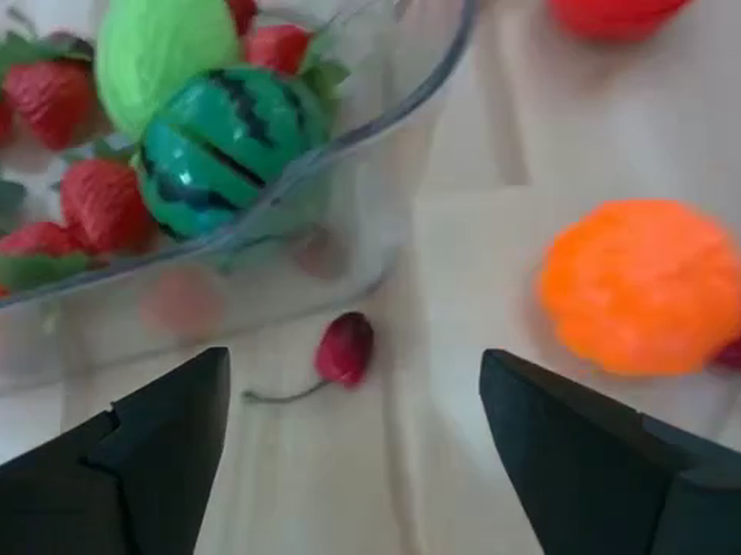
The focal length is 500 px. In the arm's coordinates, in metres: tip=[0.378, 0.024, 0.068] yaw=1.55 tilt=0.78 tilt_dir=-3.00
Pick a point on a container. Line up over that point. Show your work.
Container: pixel (233, 279)
Where the gripper would land: (373, 415)
Error right in the picture ≈ -0.049 m
Error up in the picture ≈ 0.051 m
Picture right, in the arm's axes = (cos(yaw), sin(yaw)) = (cos(1.55), sin(1.55)) = (0.021, 1.000)
Picture up, in the arm's axes = (-sin(yaw), cos(yaw)) = (-1.000, 0.021)
Move = error right · picture right + error up · picture up = -0.049 · (0.021, 1.000) + 0.051 · (-1.000, 0.021) = (-0.052, -0.048) m
Target = tip + move = (0.378, 0.024) + (-0.052, -0.048) = (0.326, -0.024) m
Length of the move = √((-0.052)² + (-0.048)²) = 0.071 m
Lined up before the move (within 0.02 m)? 0.071 ≥ 0.02, so no
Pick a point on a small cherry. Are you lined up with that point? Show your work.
Small cherry: pixel (343, 355)
Where the gripper would land: (373, 415)
Error right in the picture ≈ -0.007 m
Error up in the picture ≈ 0.017 m
Picture right, in the arm's axes = (cos(yaw), sin(yaw)) = (cos(1.55), sin(1.55)) = (0.021, 1.000)
Picture up, in the arm's axes = (-sin(yaw), cos(yaw)) = (-1.000, 0.021)
Move = error right · picture right + error up · picture up = -0.007 · (0.021, 1.000) + 0.017 · (-1.000, 0.021) = (-0.017, -0.007) m
Target = tip + move = (0.378, 0.024) + (-0.017, -0.007) = (0.361, 0.017) m
Length of the move = √((-0.017)² + (-0.007)²) = 0.018 m
Lined up (within 0.02 m)? 0.018 < 0.02, so yes
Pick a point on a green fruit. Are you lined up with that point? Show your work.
Green fruit: pixel (169, 39)
Where the gripper would land: (373, 415)
Error right in the picture ≈ -0.061 m
Error up in the picture ≈ 0.122 m
Picture right, in the arm's axes = (cos(yaw), sin(yaw)) = (cos(1.55), sin(1.55)) = (0.021, 1.000)
Picture up, in the arm's axes = (-sin(yaw), cos(yaw)) = (-1.000, 0.021)
Move = error right · picture right + error up · picture up = -0.061 · (0.021, 1.000) + 0.122 · (-1.000, 0.021) = (-0.123, -0.058) m
Target = tip + move = (0.378, 0.024) + (-0.123, -0.058) = (0.255, -0.034) m
Length of the move = √((-0.123)² + (-0.058)²) = 0.136 m
Lined up (within 0.02 m)? 0.136 ≥ 0.02, so no
